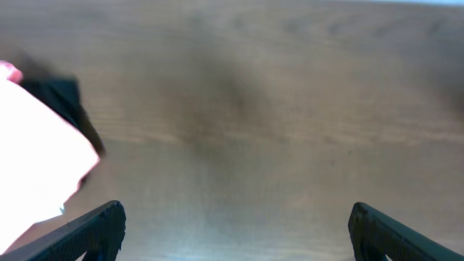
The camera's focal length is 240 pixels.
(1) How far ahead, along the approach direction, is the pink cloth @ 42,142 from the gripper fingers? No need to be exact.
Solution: 21 centimetres
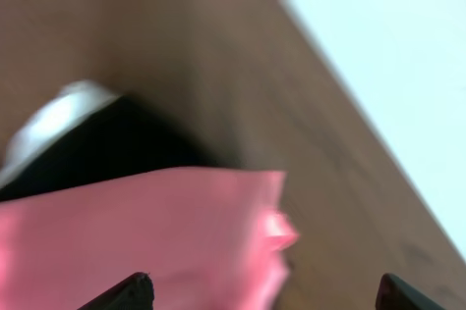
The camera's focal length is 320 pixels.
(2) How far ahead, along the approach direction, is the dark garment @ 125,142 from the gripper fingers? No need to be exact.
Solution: 14 centimetres
